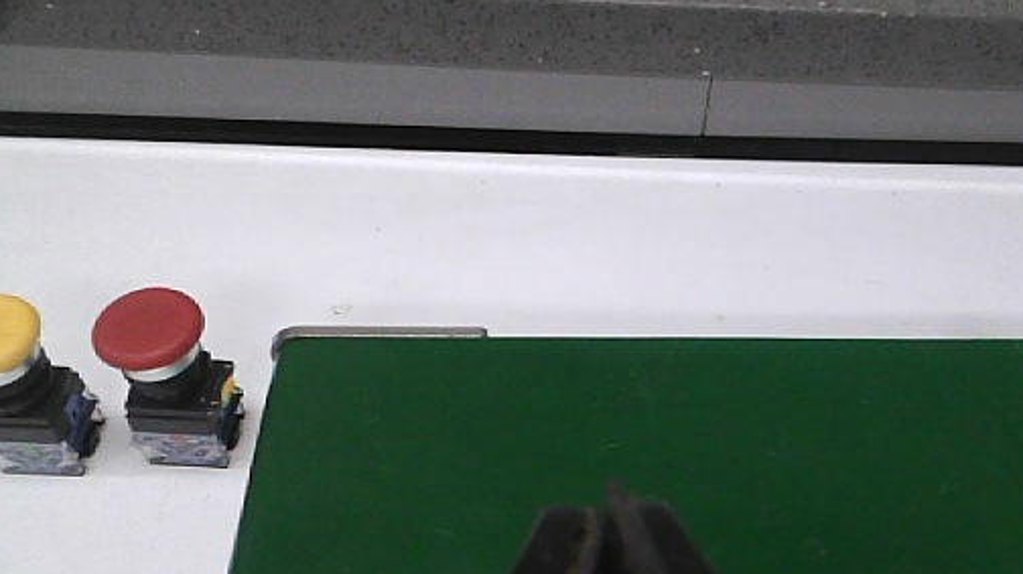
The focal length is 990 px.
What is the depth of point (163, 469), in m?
0.407
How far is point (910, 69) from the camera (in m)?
0.507
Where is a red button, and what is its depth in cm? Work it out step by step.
Location: (147, 327)
Endpoints: (94, 329), (201, 329)
Apparent size = 201 − 94 = 107 px
True size ≈ 3.6 cm
Distance = focal length × true size ÷ apparent size = 990 × 3.6 ÷ 107 = 33.3 cm
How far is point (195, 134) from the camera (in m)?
0.540
